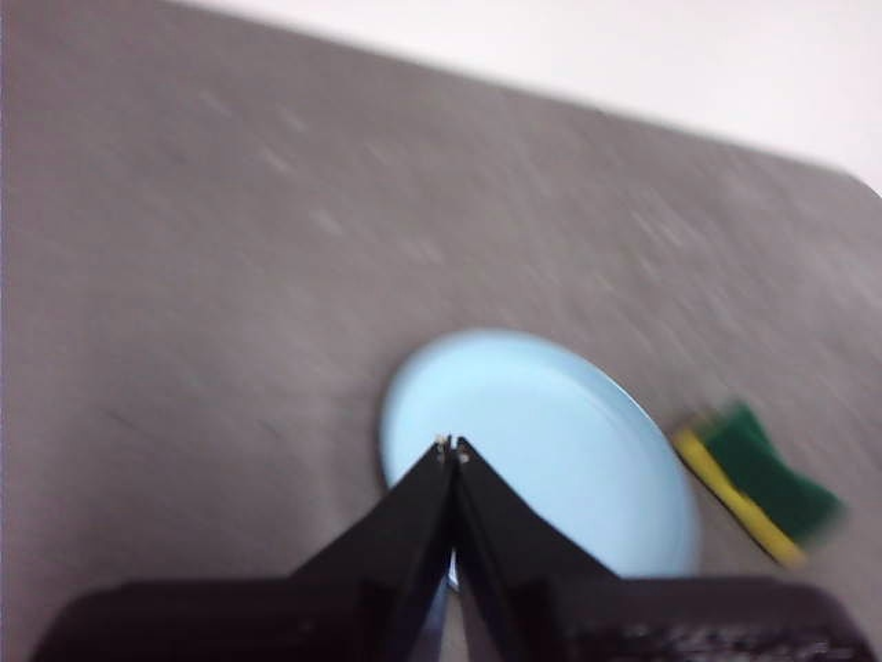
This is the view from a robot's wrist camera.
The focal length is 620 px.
Question: What is the two-direction offset between the gripper axis and the sponge? I need it in cm.
Answer: In the wrist camera view, aligning the jaws with the sponge takes a move of 22.6 centimeters right and 19.3 centimeters down.

Question: From the fingertips, how far forward (along the gripper axis) is the sponge? I need it in cm.
Answer: The remaining forward travel before the fingers are even with the sponge is 25.8 centimeters.

Question: gripper has to go right for the plate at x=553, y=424? Write 1 for yes and 0 for no.
Answer: 1

